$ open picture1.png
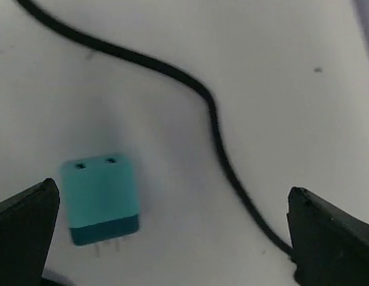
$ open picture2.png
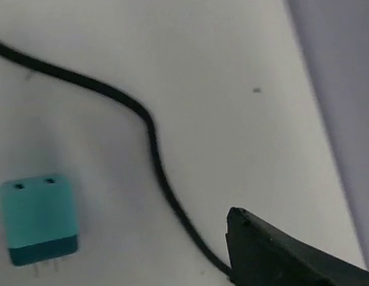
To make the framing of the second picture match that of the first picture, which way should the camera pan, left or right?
Left.
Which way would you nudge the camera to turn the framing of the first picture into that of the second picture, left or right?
Right.
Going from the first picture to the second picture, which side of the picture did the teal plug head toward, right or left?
Left.
